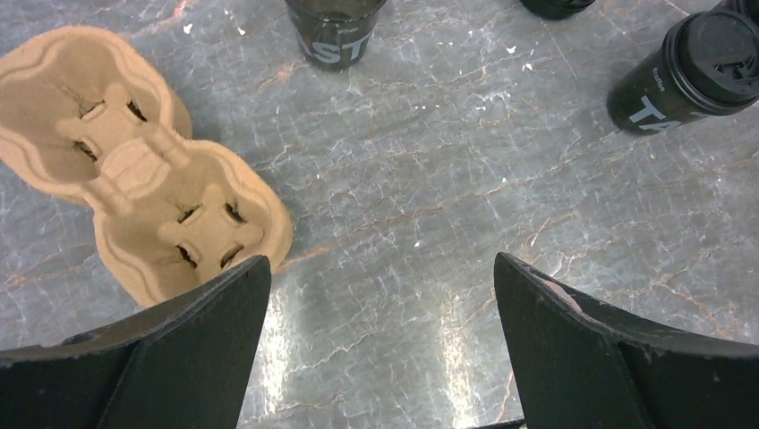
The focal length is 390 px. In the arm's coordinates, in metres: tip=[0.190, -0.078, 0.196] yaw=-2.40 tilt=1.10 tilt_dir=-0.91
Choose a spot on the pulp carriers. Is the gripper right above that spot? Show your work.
Pulp carriers: at (144, 188)
Going straight down, the gripper lands at: (351, 284)
Error right in the image ≈ -0.139 m
Error up in the image ≈ 0.058 m
Image right, in the arm's axes = (cos(yaw), sin(yaw)) = (cos(-2.40), sin(-2.40)) = (-0.737, -0.675)
Image up, in the arm's axes = (-sin(yaw), cos(yaw)) = (0.675, -0.737)
Move = error right · image right + error up · image up = -0.139 · (-0.737, -0.675) + 0.058 · (0.675, -0.737) = (0.142, 0.051) m
Target = tip + move = (0.190, -0.078) + (0.142, 0.051) = (0.332, -0.027) m
Length of the move = √(0.142² + 0.051²) = 0.151 m
Lined up (within 0.02 m)? 0.151 ≥ 0.02, so no
